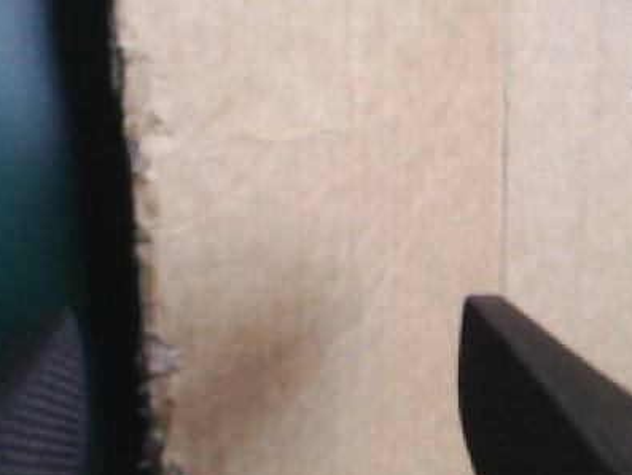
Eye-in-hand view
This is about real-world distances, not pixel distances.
### How much is the distance from the spot at pixel (x=621, y=290) to the spot at pixel (x=472, y=64)? A rough figure will do. Spell it out.
eight centimetres

### Report the depth value at the spot at pixel (x=472, y=64). A rough figure will do. Spell it out.
seventeen centimetres

### How far away does the spot at pixel (x=161, y=252) sit from the point where this was shot? A rough figure will do. Spell it out.
thirteen centimetres

### Estimate, in the real 3D scene, the distance from the spot at pixel (x=514, y=53) to the spot at pixel (x=352, y=137). A rough figure will do. Spell it out.
five centimetres

### Judging by depth only, is the spot at pixel (x=331, y=147) nearer to the viewer than the spot at pixel (x=514, y=53)? (Y/N)
Y

### How much distance separates the camera from the spot at pixel (x=352, y=137)? A rough figure will do. Spell it out.
fifteen centimetres

### What is the depth value of the spot at pixel (x=621, y=290)? A rough figure will do. Spell it out.
twenty-one centimetres

